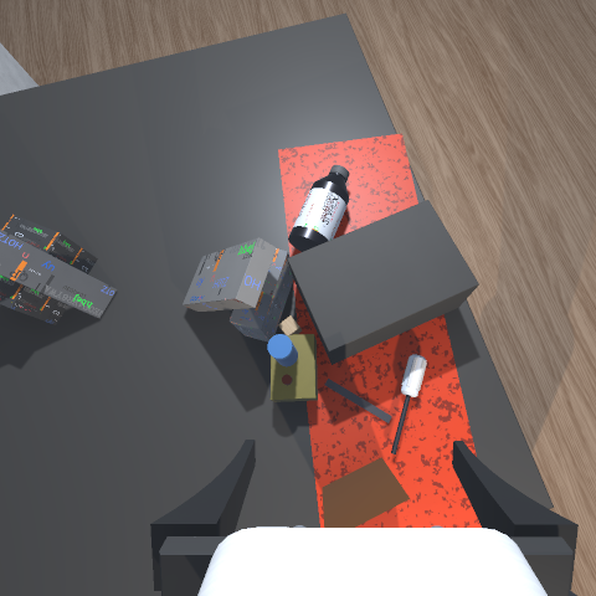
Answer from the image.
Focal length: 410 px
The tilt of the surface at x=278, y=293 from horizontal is 89°.
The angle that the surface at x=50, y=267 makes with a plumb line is 31°.
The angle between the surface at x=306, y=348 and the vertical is 90°.
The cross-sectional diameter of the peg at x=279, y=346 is 2.9 cm.
